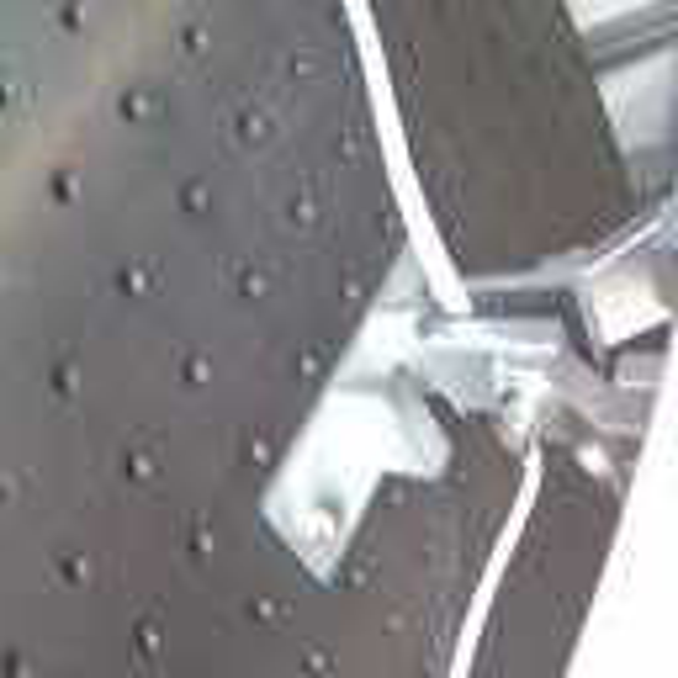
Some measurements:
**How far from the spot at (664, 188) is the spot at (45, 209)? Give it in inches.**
32.1 in

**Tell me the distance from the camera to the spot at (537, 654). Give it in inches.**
9.8 in

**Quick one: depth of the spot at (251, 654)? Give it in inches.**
6.1 in

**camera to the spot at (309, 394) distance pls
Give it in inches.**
6.7 in

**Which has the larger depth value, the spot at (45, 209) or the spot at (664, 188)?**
the spot at (664, 188)

